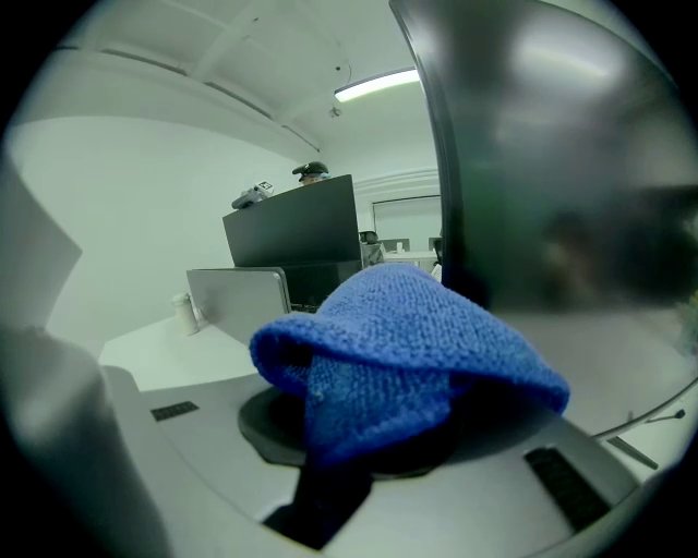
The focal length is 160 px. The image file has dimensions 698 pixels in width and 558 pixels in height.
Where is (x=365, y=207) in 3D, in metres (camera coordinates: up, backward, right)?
(1.406, -3.135, 0.226)

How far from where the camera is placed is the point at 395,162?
2.530 m

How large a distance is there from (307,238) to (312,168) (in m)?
0.668

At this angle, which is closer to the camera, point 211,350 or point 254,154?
point 211,350

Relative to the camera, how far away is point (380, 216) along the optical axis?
3219 millimetres

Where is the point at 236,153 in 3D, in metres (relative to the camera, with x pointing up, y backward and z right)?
(1.476, -1.413, -1.399)

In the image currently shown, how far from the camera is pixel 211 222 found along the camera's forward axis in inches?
49.83

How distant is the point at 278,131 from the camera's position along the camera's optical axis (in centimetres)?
210.8

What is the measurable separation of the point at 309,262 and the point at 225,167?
1.923 meters

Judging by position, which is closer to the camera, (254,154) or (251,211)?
(251,211)

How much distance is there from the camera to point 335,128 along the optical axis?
97.39 inches

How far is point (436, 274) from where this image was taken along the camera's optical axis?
704 mm

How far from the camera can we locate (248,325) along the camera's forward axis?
15.71 inches

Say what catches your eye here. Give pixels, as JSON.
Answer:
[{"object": "cloth", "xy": [404, 339]}]

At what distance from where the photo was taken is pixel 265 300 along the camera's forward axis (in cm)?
31.9

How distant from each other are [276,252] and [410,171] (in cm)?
252.9

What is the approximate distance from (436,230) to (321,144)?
2.991 metres

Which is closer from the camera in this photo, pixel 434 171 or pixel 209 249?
pixel 209 249
